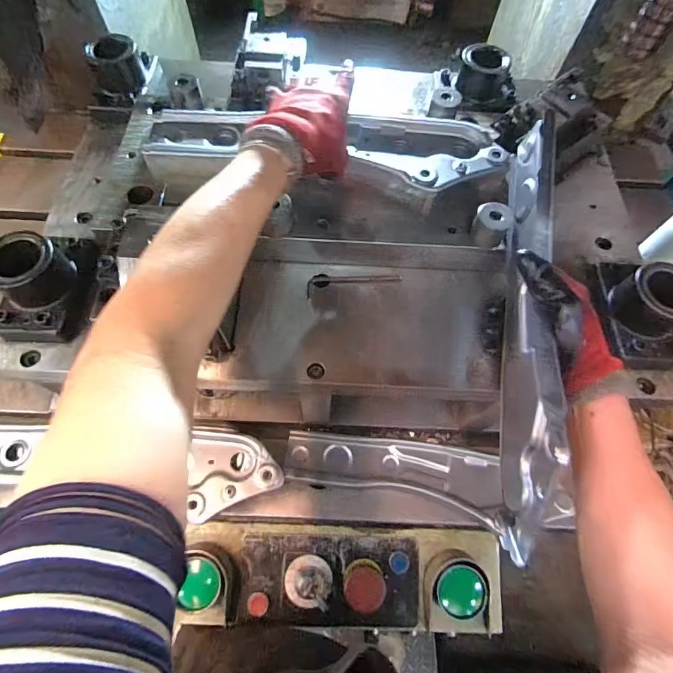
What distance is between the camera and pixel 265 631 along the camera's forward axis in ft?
1.82

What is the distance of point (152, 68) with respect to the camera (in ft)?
2.04

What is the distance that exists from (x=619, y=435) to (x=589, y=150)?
0.48 m

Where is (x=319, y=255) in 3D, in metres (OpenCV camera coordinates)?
(-0.021, -0.102, 0.500)

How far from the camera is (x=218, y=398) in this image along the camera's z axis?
0.63 metres

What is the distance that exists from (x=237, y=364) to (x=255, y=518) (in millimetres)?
281

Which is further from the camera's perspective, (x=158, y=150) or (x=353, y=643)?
(x=353, y=643)

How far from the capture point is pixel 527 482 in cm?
36.7

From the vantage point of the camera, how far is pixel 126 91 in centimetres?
58.7

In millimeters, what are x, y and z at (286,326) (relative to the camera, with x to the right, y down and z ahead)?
(-59, -12, 474)

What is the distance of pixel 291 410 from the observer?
637mm

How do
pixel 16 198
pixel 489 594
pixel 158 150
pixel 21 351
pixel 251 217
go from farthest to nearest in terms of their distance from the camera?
pixel 16 198, pixel 489 594, pixel 158 150, pixel 21 351, pixel 251 217

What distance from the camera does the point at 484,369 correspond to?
18.02 inches

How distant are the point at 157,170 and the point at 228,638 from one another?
623 mm

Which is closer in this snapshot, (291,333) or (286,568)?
(291,333)

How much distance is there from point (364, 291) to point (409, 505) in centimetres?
33.6

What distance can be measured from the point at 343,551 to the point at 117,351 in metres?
0.49

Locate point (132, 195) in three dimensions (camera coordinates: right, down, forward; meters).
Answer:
(-0.246, -0.170, 0.482)

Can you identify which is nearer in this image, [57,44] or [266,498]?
[266,498]

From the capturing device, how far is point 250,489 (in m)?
0.53

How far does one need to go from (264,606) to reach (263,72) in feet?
2.39

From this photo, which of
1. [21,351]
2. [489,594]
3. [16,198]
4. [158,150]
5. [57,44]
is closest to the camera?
[21,351]

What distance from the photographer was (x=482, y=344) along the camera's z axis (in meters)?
0.46
